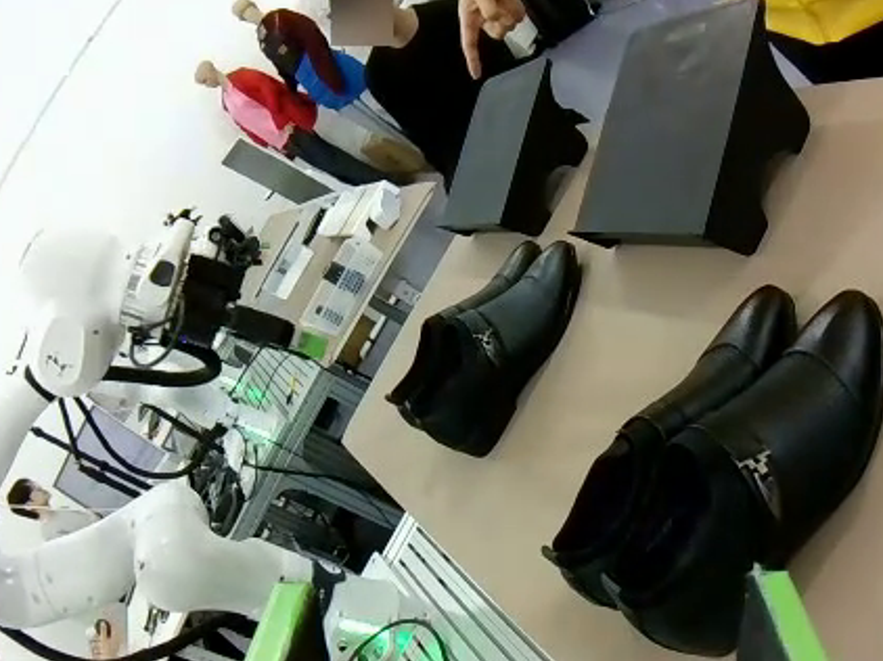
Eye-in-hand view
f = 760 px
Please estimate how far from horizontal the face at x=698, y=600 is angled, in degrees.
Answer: 75
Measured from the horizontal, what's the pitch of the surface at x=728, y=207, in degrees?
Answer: 88
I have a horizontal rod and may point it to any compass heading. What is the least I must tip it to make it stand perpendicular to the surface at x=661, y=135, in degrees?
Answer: 75
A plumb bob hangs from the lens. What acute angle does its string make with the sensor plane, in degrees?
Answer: 22
